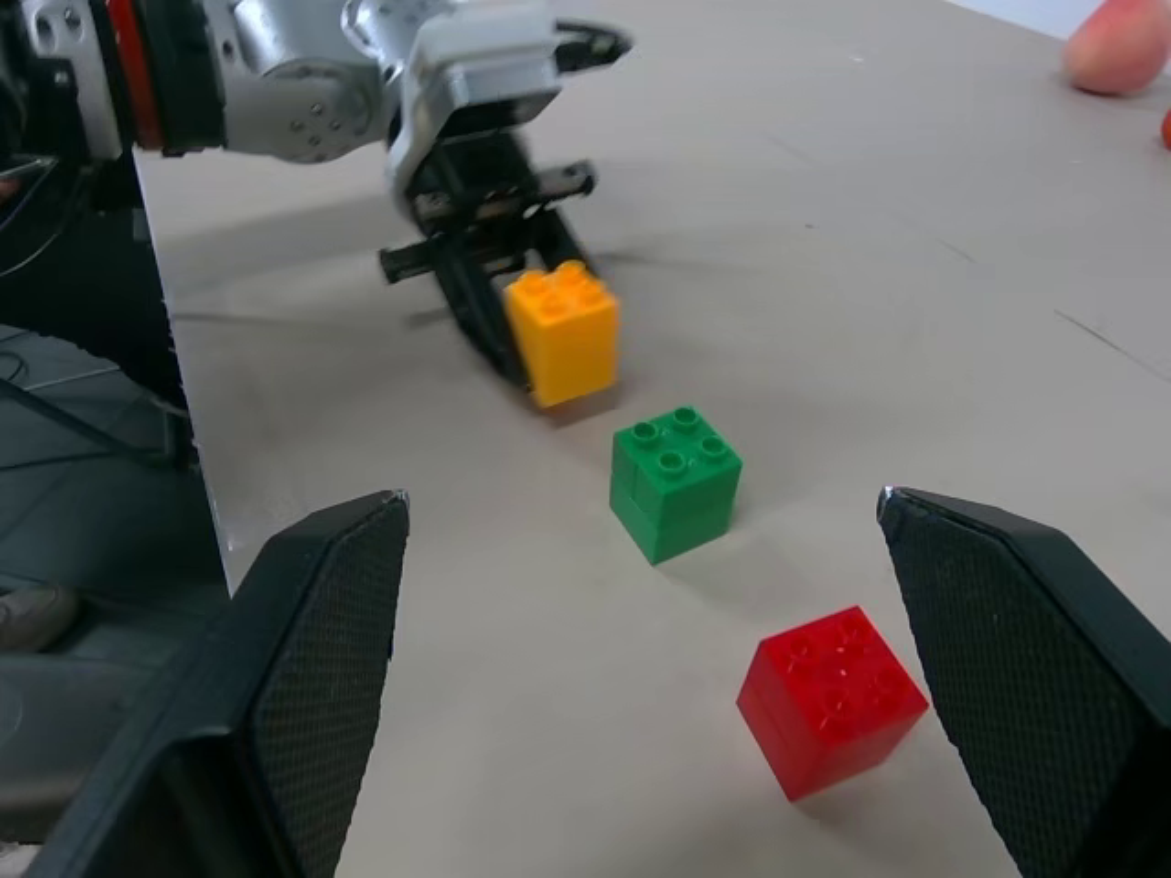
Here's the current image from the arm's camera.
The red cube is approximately 4.3 cm in width.
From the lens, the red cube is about 17.3 cm away.
